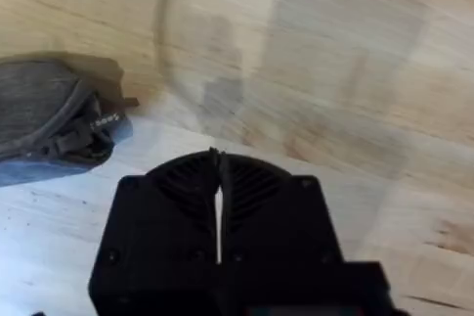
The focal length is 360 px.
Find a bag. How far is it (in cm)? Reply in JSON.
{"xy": [10, 123], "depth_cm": 22.2}
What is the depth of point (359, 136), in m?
0.267
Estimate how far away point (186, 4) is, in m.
0.237
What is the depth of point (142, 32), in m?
0.247
